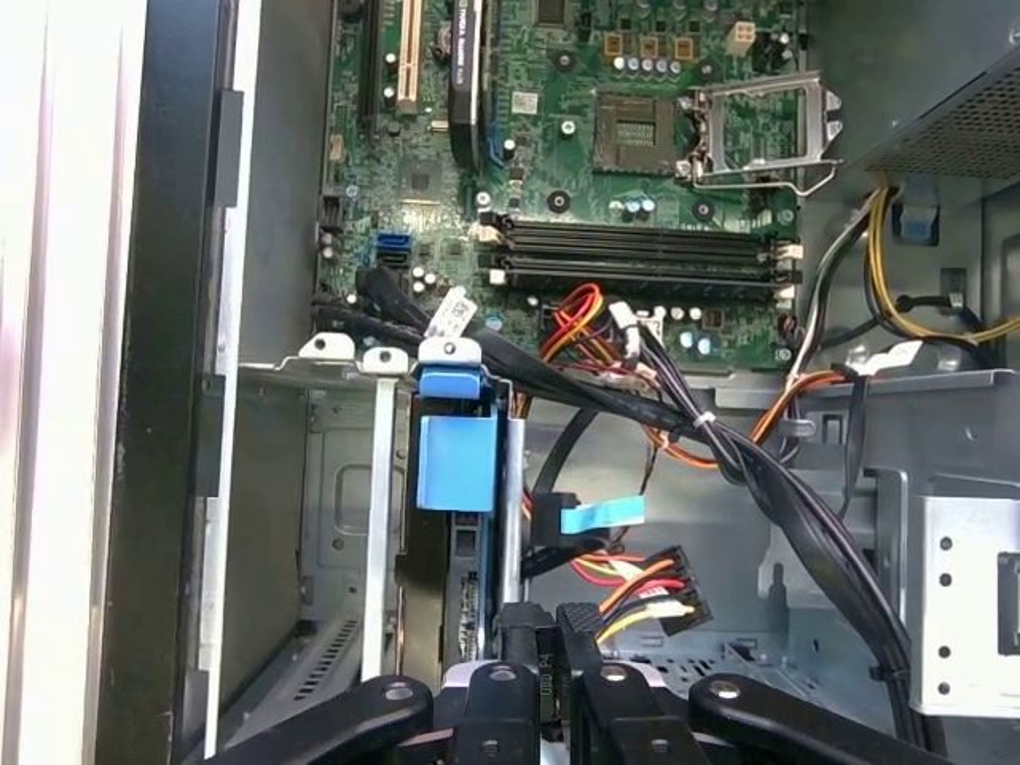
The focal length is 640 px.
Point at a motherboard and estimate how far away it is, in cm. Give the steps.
Position in the image: (515, 142)
Endpoints: (324, 171), (792, 187)
Size in pixels = sqrt((792 - 324)**2 + (187 - 171)**2) = 468 px
Physical size ~ 23.5 cm
Distance = focal length * physical size / size in pixels = 640 * 23.5 / 468 = 32.1 cm
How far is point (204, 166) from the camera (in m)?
0.161
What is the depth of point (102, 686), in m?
0.154
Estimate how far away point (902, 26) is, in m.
0.260
